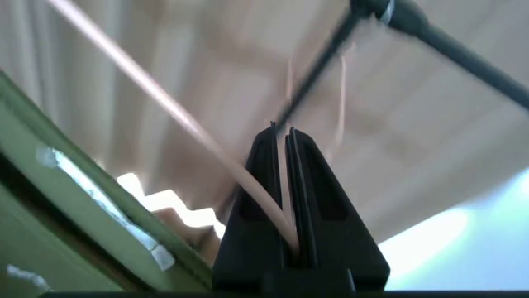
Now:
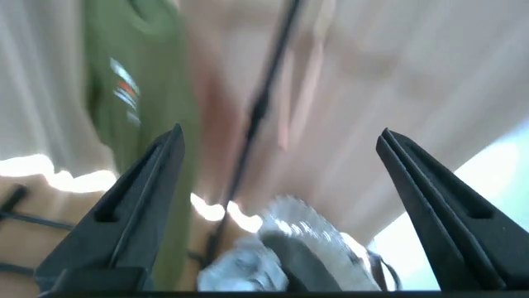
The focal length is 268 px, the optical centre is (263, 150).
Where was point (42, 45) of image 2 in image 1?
[54, 42]
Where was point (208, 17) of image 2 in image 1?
[219, 49]
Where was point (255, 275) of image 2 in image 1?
out of view
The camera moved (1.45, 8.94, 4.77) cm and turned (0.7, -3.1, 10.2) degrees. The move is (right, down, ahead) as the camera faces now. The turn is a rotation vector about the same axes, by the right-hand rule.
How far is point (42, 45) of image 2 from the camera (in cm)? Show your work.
Match in image 1: (54, 42)
Lens distortion: too large to triangulate
Depth by eye ≈ 66.0 cm
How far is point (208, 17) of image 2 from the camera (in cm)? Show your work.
Match in image 1: (219, 49)
Lens distortion: small
With the camera's turn undone = (219, 49) rotated by (-0.7, 3.1, -10.2) degrees = (217, 62)
Parallax in y = 62 − 17 = 45 px
Pixels from centre = 62 − 150 = -88 px
Depth = (focal length × move down − pixels from centre × move ahead) / parallax = (268 × 8.94 − (-88) × 4.77) / 45 = (2395.92 − (-419.76)) / 45 = 2815.68 / 45 = 62.6 cm
